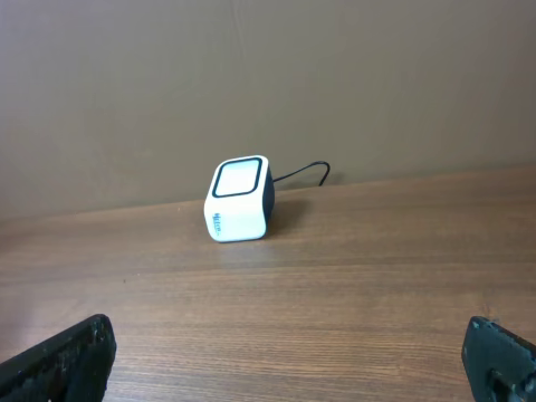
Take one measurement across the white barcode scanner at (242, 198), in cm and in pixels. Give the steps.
True span ~ 9.8 cm
Edge pixels: (207, 198), (274, 198)
Span in pixels = 274 - 207 = 67 px
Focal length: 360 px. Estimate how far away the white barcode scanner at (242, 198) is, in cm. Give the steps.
Distance = focal length * true span / span in pixels = 360 * 9.8 / 67 = 52.7 cm
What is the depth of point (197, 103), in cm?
63.9
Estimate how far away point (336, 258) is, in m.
0.44
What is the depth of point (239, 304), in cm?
40.1
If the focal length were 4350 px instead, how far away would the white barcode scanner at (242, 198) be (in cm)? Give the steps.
Distance = focal length * true span / span in pixels = 4350 * 9.8 / 67 = 636.3 cm
